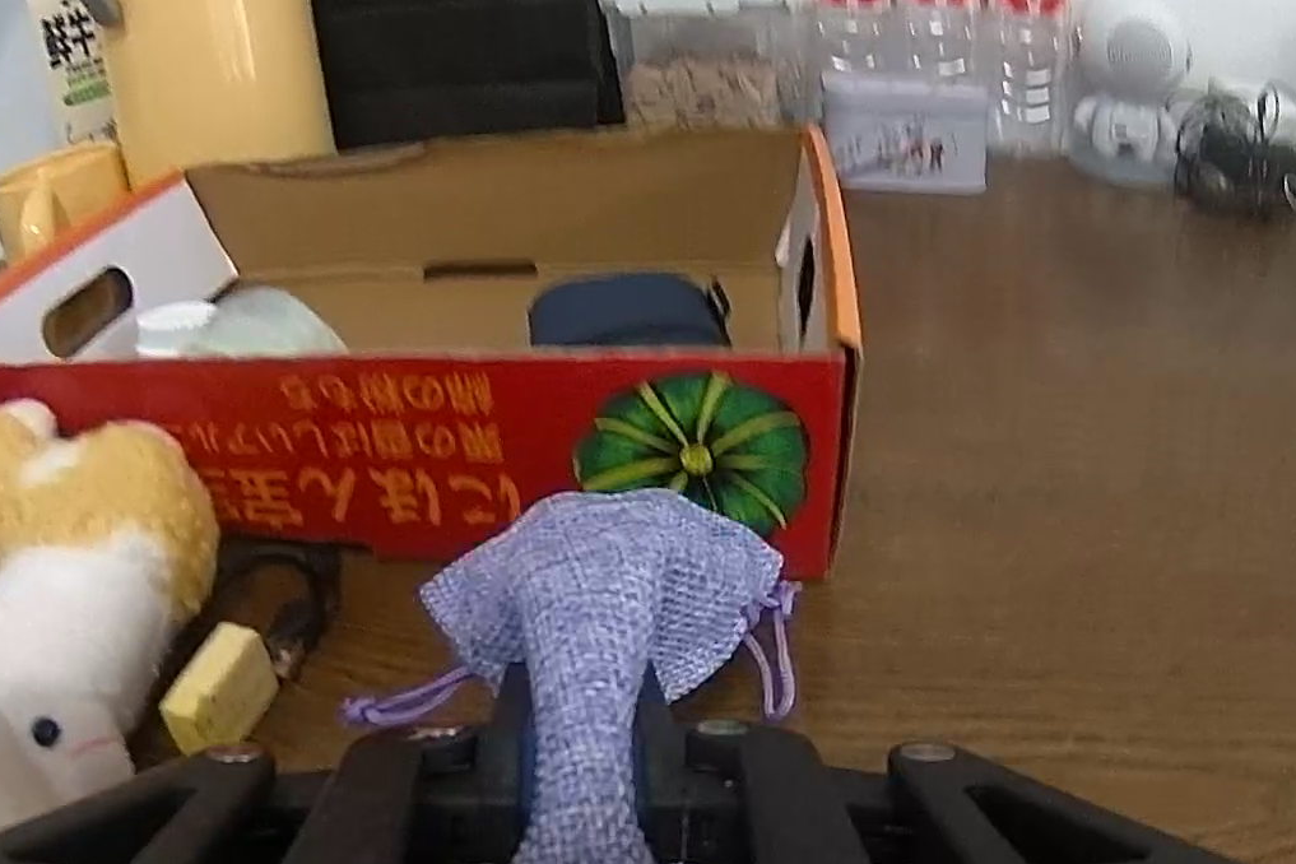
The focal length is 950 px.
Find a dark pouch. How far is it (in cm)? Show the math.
Position in the image: (628, 314)
Edges: (528, 311), (729, 309)
Apparent span = sqrt((729 - 528)^2 + (311 - 309)^2) = 201 px
Physical span: about 7.7 cm
Depth = focal length * physical span / apparent span = 950 * 7.7 / 201 = 36.4 cm
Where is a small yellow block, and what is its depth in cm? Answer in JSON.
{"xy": [221, 690], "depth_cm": 21.2}
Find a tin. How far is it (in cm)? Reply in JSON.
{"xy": [909, 135], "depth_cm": 52.7}
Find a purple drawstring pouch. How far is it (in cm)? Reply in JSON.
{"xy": [609, 600], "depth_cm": 13.2}
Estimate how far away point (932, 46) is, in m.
0.56
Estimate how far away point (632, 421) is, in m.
0.23
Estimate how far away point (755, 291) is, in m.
0.42
